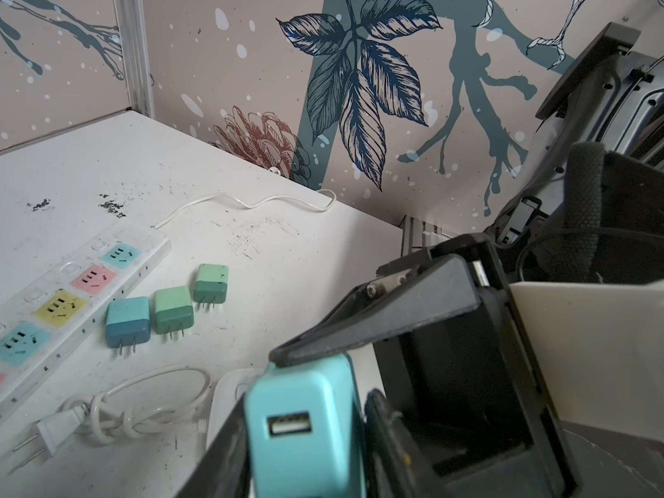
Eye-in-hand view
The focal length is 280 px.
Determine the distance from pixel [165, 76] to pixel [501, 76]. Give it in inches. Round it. about 28 inches
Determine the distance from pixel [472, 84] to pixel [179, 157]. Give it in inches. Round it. about 23 inches
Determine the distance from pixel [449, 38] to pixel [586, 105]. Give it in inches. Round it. about 11 inches
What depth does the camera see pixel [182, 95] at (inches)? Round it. about 26 inches
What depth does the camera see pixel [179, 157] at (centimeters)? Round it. about 57 centimeters
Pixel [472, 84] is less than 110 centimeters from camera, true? yes
